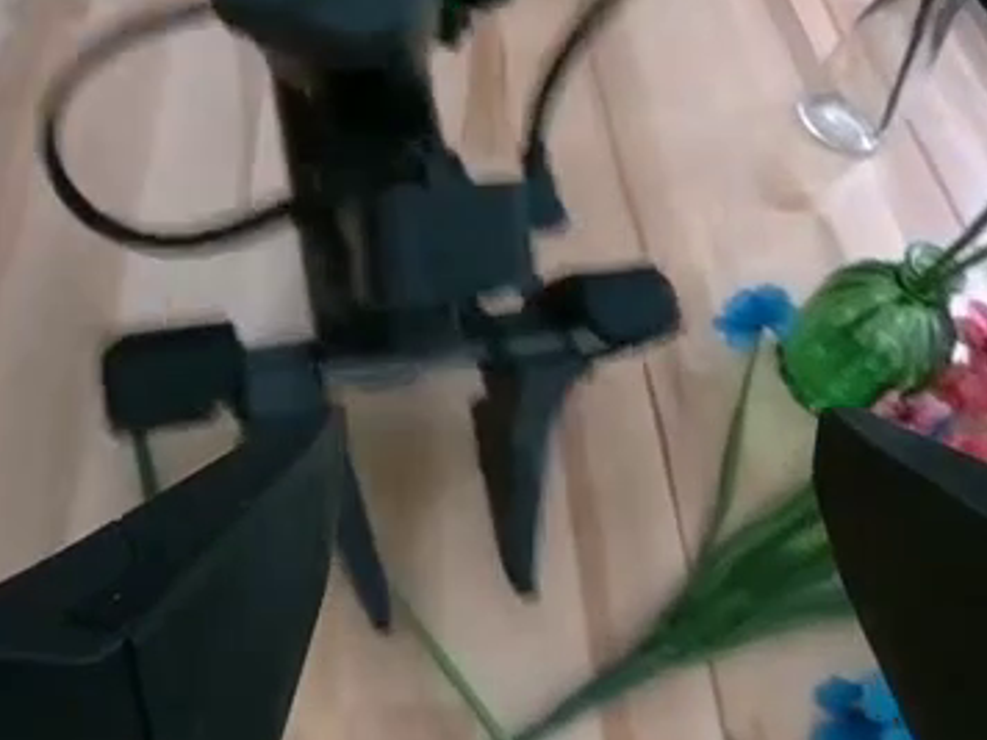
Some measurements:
the spot where the blue blossom at <758, 311> is: what camera-relative move (left/right, up/down, forward/back) gets the green vase at <869, 339> there?
[A] left 4.1cm; up 1.1cm; forward 2.2cm [B] right 4.1cm; up 1.1cm; forward 2.2cm
[A] left 4.1cm; up 1.1cm; forward 2.2cm

Is the green vase less than 4cm wide?
[A] No [B] Yes
[A] No

